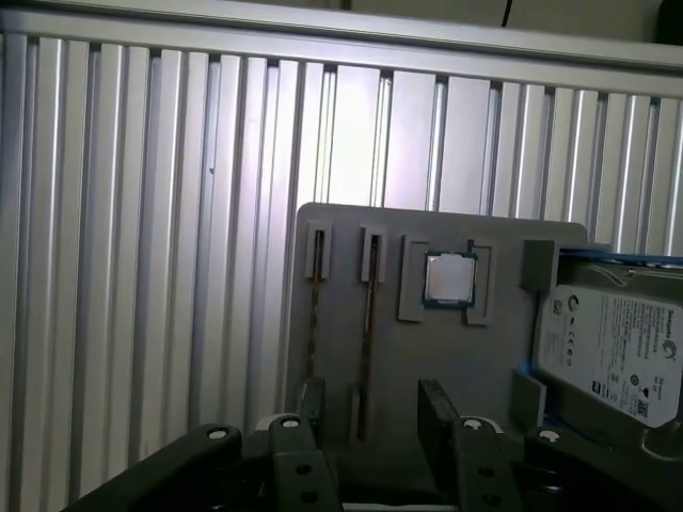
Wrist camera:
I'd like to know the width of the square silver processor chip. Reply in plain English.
That'd be about 3.2 cm.

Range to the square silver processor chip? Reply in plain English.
It's 28.3 cm away.

